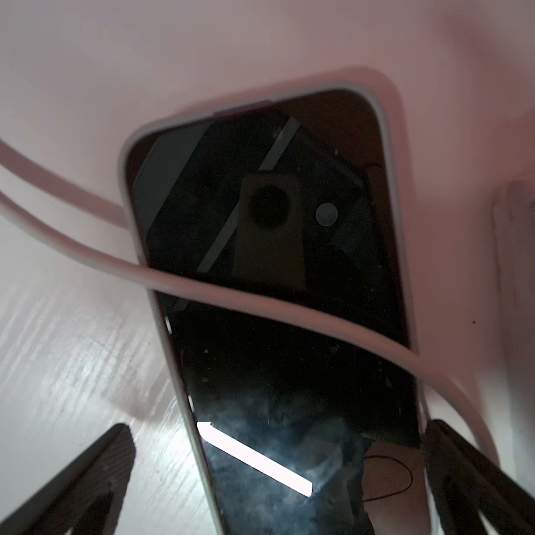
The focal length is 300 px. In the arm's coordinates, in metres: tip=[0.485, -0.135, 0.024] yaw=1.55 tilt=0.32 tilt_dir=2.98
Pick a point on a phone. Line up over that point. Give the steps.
Phone: at (282, 420)
Going straight down, the gripper lands at: (277, 421)
Offset right in the image ≈ 0.001 m
Offset up in the image ≈ 0.001 m
Image right, in the arm's axes = (cos(yaw), sin(yaw)) = (cos(1.55), sin(1.55)) = (0.021, 1.000)
Image up, in the arm's axes = (-sin(yaw), cos(yaw)) = (-1.000, 0.021)
Move = offset right * image right + offset up * image up = 0.001 * (0.021, 1.000) + 0.001 * (-1.000, 0.021) = (-0.001, 0.001) m
New position = tip + move = (0.485, -0.135) + (-0.001, 0.001) = (0.484, -0.134) m
Length of the move = sqrt((-0.001)^2 + 0.001^2) = 0.001 m
Already lined up (within 0.02 m)? 0.001 < 0.02, so yes
